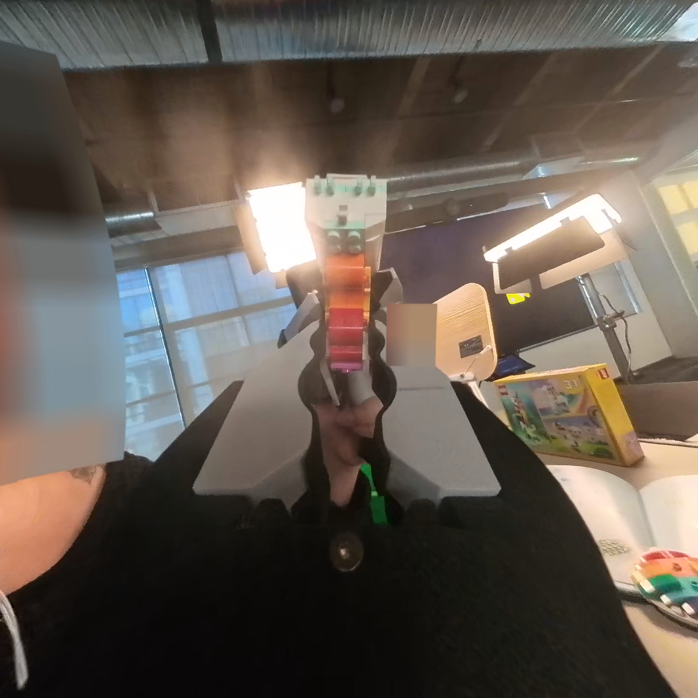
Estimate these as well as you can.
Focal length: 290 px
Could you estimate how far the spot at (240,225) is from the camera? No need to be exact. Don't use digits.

One hundred five centimetres.

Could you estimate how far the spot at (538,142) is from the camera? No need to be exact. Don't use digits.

Three hundred thirty-two centimetres.

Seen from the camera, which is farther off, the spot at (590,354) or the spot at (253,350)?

The spot at (590,354).

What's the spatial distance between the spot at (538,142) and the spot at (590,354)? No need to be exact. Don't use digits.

Two hundred sixty-five centimetres.

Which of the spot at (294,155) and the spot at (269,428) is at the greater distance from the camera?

The spot at (294,155).

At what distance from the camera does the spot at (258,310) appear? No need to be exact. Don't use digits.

Three hundred seventeen centimetres.

